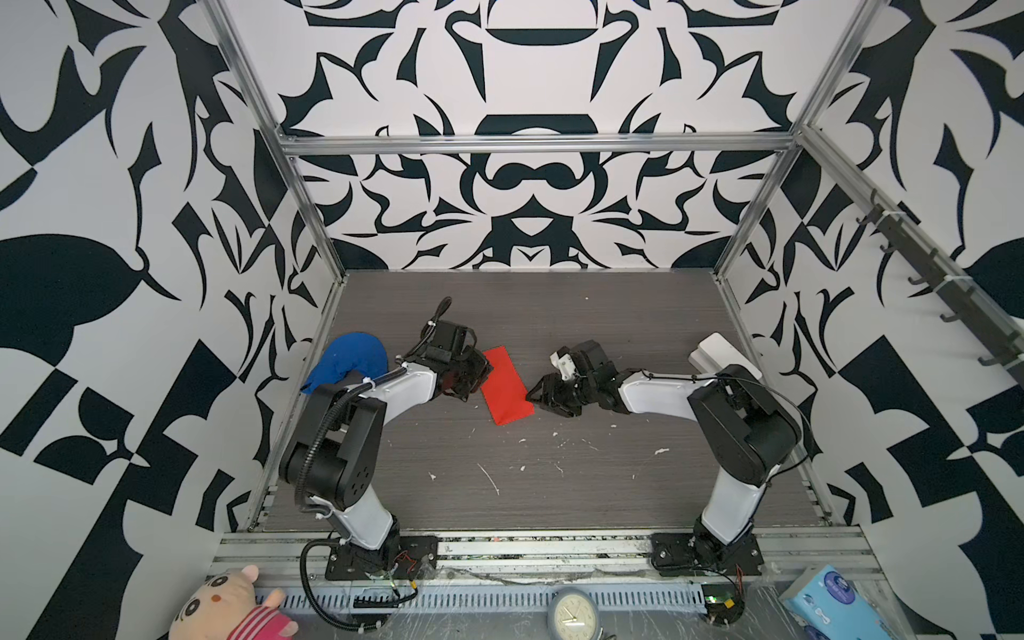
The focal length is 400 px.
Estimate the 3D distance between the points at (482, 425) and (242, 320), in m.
0.56
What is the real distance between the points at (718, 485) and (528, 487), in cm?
38.6
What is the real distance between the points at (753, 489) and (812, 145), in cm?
77.0
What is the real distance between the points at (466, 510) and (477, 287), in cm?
66.1
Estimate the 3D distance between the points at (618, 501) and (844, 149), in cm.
86.7
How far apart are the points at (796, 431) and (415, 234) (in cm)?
98.7
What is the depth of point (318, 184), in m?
1.04
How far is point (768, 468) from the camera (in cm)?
49.3
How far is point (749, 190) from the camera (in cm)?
107.6
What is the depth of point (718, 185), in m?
1.07
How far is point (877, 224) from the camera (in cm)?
71.5
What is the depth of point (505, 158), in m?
1.01
